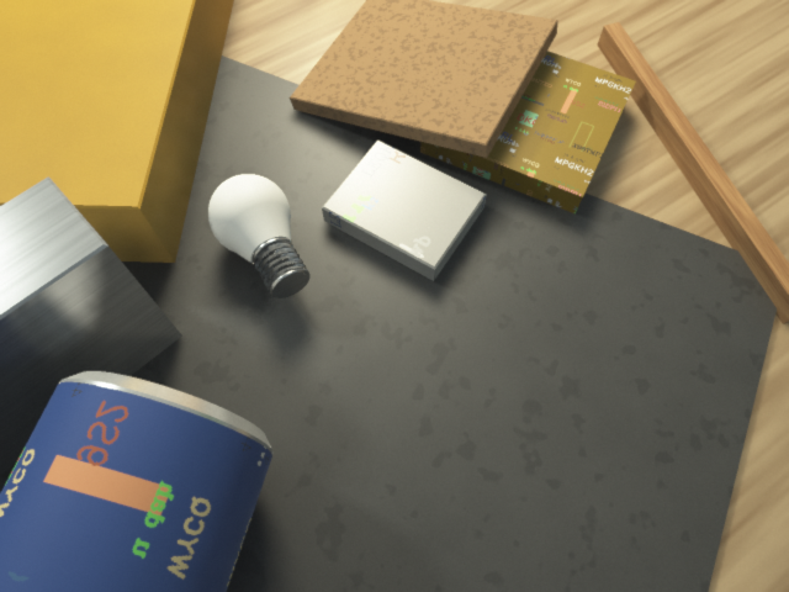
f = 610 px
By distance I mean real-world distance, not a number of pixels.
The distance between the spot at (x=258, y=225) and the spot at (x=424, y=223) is 66 mm.
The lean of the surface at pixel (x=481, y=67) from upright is 79 degrees.
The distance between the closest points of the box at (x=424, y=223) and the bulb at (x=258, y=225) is 13 mm.
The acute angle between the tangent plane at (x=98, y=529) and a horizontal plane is 16 degrees.
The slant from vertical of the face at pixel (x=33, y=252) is 90 degrees.
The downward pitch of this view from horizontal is 64 degrees.
